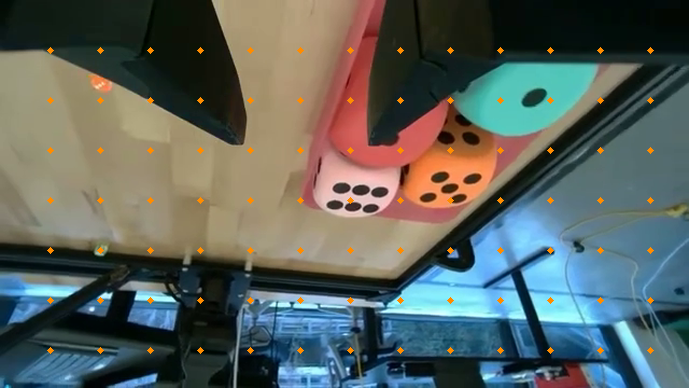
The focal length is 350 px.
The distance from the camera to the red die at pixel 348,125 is 25.8 cm.
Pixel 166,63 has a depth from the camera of 6.5 cm.
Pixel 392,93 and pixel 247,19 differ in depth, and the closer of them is pixel 392,93.
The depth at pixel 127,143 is 38.0 cm.
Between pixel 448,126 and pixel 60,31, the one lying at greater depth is pixel 448,126.
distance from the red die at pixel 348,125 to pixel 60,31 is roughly 22.1 cm
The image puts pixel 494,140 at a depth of 32.7 cm.
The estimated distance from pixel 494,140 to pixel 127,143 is 38.3 cm.
